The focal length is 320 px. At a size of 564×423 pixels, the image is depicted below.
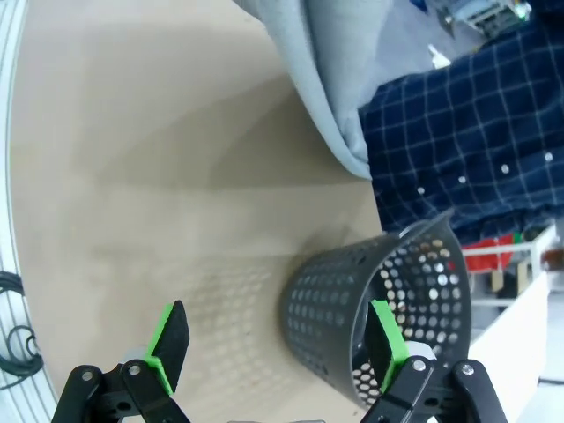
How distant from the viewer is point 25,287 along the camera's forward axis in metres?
0.30

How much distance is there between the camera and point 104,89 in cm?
37.9

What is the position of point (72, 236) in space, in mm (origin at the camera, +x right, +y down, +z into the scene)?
(-265, 21, 343)

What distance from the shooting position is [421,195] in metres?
0.56

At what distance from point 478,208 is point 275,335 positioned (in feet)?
1.36

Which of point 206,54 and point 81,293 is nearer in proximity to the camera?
point 81,293

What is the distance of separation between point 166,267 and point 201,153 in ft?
0.55

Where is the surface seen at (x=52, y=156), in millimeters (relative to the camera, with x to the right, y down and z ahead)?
(-302, -84, 337)

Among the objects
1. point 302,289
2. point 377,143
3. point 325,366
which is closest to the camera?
point 325,366

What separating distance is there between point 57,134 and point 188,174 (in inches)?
7.75

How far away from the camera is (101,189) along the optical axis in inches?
14.50

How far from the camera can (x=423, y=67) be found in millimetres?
2260

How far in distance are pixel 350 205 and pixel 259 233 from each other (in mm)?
184

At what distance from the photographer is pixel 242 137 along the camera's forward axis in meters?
0.48

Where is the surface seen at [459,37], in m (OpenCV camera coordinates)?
(1.993, -2.058, 2.788)

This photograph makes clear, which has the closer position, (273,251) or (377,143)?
(273,251)

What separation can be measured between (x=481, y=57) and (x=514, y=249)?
64.55 inches

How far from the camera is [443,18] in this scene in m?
2.69

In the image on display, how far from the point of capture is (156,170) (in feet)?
1.33

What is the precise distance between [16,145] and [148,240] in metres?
0.23

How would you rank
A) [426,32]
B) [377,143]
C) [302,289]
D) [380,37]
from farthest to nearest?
[426,32] > [380,37] > [377,143] > [302,289]

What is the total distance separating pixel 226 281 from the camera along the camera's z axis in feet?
1.43
